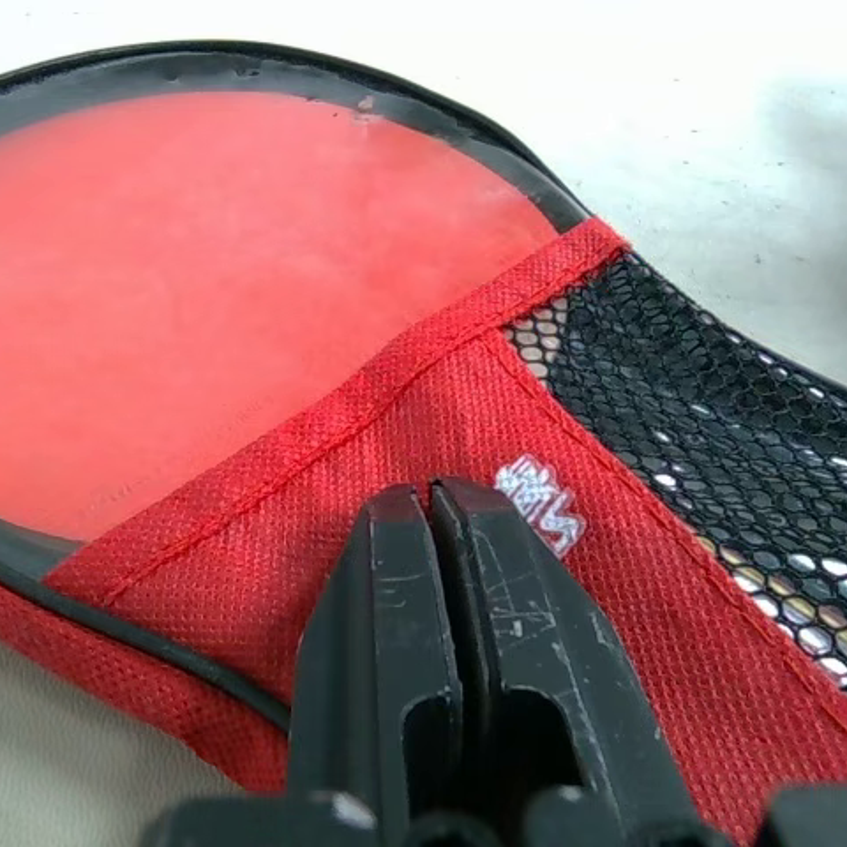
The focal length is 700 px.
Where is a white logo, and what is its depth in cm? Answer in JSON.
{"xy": [528, 484], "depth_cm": 10.6}
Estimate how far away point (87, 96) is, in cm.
17.7
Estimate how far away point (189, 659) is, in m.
0.088
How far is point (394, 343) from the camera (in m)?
0.124
